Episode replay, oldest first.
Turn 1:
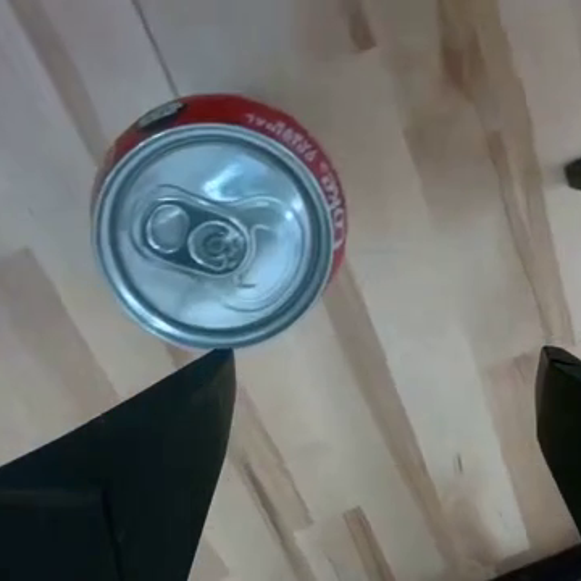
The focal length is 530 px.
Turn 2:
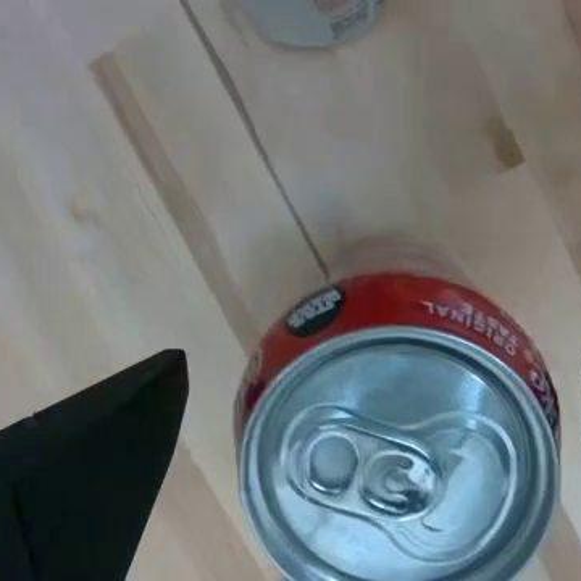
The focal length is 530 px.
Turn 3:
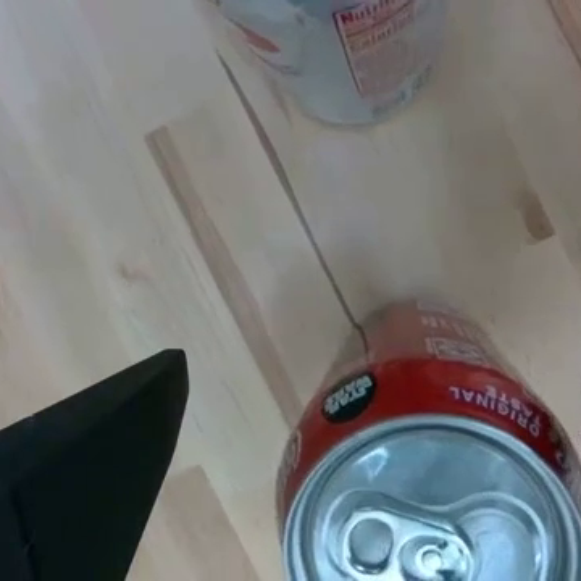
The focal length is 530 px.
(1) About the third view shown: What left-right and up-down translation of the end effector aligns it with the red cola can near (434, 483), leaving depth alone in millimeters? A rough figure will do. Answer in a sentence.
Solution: Adjust 6 millimetres to the right and 9 millimetres down.
